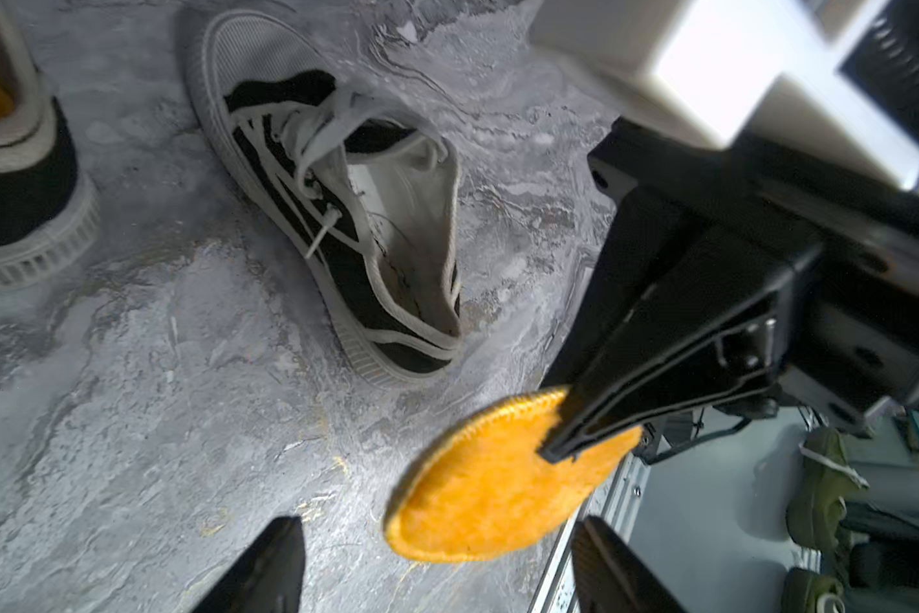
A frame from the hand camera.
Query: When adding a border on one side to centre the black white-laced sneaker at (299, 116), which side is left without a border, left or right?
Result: right
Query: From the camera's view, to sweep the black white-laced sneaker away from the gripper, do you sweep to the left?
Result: yes
